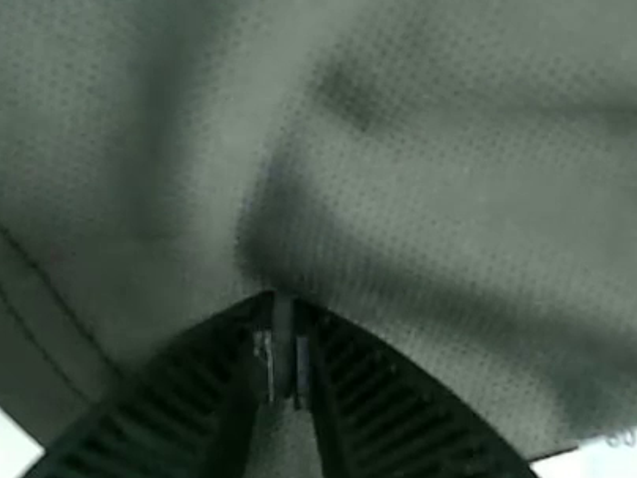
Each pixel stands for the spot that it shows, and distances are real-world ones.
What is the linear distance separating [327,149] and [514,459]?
53 mm

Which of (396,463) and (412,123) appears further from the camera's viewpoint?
(412,123)

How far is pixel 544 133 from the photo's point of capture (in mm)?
116

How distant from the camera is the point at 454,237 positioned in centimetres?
11.8

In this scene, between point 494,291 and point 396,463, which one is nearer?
point 396,463

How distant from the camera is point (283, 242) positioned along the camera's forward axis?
0.12 m

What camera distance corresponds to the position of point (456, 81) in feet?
0.36

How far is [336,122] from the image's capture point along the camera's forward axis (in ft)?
0.37

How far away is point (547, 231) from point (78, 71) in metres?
0.08

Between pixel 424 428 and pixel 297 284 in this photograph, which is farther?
pixel 297 284

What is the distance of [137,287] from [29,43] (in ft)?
0.14

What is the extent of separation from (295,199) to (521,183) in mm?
38

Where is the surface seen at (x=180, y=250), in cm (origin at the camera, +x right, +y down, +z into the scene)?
(-2.3, 0.2, 11.9)

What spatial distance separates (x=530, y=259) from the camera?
0.397 feet

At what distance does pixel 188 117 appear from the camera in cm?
10.7

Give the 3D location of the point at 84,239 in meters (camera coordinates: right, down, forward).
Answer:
(-0.039, 0.000, 0.119)

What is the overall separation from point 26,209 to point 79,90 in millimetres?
22

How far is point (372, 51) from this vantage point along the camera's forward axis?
10.7cm

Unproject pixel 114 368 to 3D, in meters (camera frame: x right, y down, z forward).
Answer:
(-0.036, 0.023, 0.129)

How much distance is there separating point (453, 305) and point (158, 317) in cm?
5.1

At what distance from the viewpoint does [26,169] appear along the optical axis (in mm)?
111
